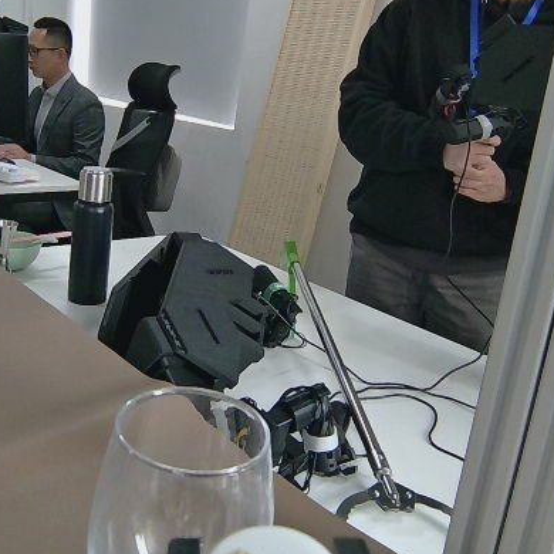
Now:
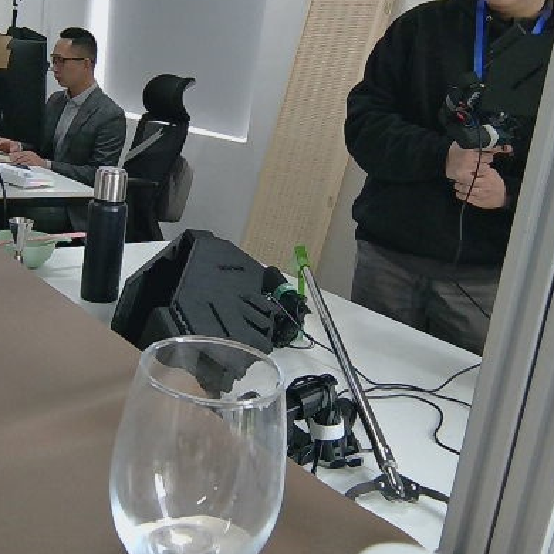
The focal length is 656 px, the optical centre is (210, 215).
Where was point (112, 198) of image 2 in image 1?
[98, 199]
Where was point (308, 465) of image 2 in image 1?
[303, 475]
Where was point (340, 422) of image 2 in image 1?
[333, 432]
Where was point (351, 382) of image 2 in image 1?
[344, 383]
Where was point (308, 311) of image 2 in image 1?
[300, 310]
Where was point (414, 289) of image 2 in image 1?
[410, 283]
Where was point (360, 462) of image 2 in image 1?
[354, 469]
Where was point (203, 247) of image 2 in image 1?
[191, 251]
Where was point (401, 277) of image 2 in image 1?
[392, 270]
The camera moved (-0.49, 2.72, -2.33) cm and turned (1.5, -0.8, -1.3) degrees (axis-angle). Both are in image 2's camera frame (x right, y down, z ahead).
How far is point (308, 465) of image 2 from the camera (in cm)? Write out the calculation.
In image 1: (303, 475)
Lens distortion: small
With the camera's turn undone = (303, 475) rotated by (-1.5, 0.8, 1.3) degrees = (307, 498)
Disparity in y = 498 - 465 = 33 px
Pixels from centre = 498 - 215 = 283 px
Depth = (focal length * move down - pixels from centre * move ahead) / disparity = (656 * 2.72 - 283 * (-2.33)) / 33 = (1784.32 - (-659.39)) / 33 = 2443.71 / 33 = 74.1 cm
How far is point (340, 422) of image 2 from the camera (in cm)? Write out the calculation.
In image 1: (333, 432)
Lens distortion: small
With the camera's turn undone = (333, 432) rotated by (-1.5, 0.8, 1.3) degrees = (338, 455)
Disparity in y = 455 - 422 = 33 px
Pixels from centre = 455 - 215 = 240 px
Depth = (focal length * move down - pixels from centre * move ahead) / disparity = (656 * 2.72 - 240 * (-2.33)) / 33 = (1784.32 - (-559.2)) / 33 = 2343.52 / 33 = 71.0 cm
